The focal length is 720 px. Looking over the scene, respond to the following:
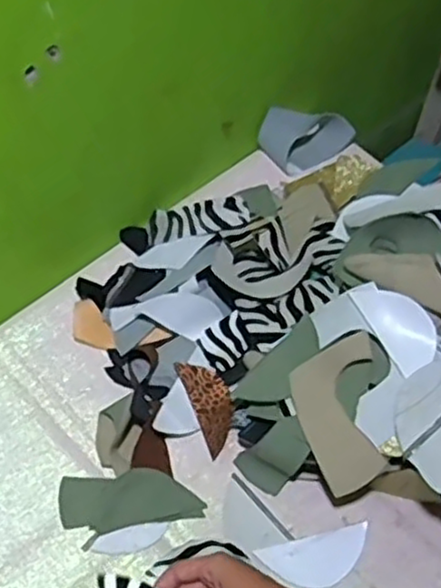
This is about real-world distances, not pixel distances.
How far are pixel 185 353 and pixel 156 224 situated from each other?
0.171 metres

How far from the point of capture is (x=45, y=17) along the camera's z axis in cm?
60.6

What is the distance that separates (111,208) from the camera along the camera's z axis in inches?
32.27

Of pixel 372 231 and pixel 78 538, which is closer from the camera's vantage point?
pixel 78 538

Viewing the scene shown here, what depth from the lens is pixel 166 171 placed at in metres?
0.850

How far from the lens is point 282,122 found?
91.3 centimetres

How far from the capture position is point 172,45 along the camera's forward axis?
73.0 centimetres

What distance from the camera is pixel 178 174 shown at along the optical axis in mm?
874

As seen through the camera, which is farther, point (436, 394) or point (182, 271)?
point (182, 271)

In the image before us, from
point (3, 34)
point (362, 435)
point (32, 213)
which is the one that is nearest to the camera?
point (3, 34)

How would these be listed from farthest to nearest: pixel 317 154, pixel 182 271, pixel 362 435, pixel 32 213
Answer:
pixel 317 154, pixel 182 271, pixel 32 213, pixel 362 435

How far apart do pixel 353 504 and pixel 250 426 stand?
0.127 metres

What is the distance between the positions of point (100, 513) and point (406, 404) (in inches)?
11.76

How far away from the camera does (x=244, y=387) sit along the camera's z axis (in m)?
0.720

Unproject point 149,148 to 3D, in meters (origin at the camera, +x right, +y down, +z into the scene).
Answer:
(-0.075, -0.149, 0.792)

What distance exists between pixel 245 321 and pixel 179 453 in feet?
0.522

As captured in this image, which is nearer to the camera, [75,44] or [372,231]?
[75,44]

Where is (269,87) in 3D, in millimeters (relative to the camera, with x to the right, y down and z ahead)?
(58, -245, 929)

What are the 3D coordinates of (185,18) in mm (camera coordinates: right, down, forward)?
(-33, -253, 725)

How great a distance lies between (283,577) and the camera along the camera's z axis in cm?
64.5

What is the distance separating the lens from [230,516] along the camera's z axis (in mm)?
676

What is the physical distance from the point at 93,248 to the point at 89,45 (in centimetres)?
24.7

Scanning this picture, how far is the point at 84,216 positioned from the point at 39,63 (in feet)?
0.653
